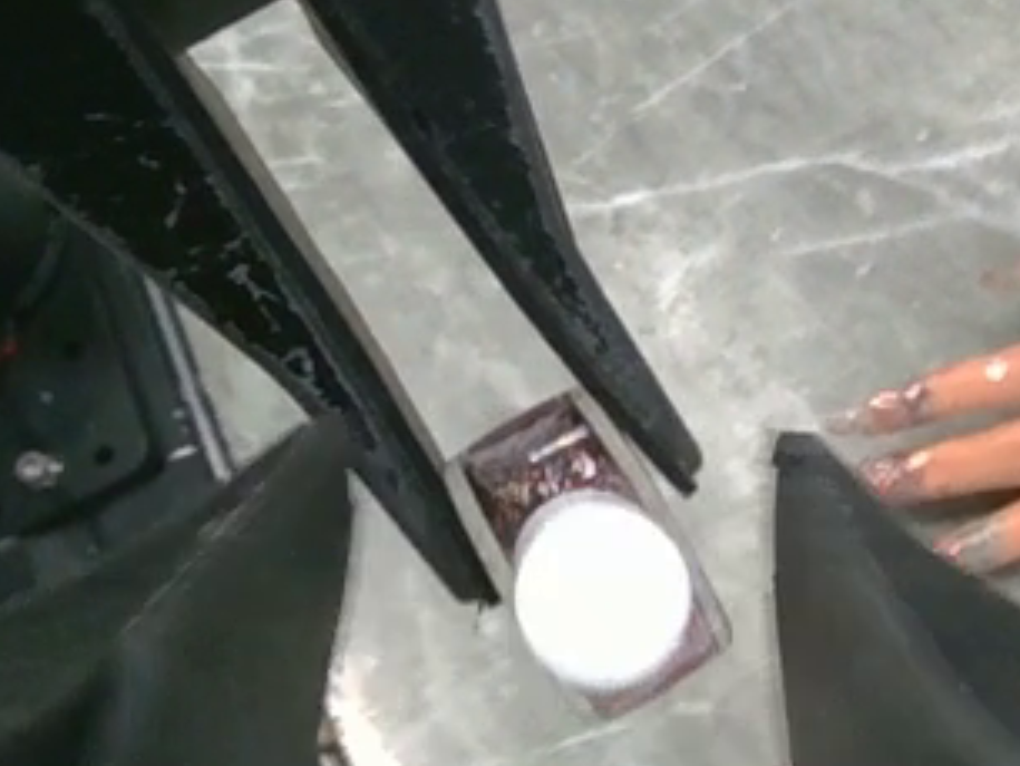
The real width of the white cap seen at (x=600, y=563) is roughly 1.6 centimetres.
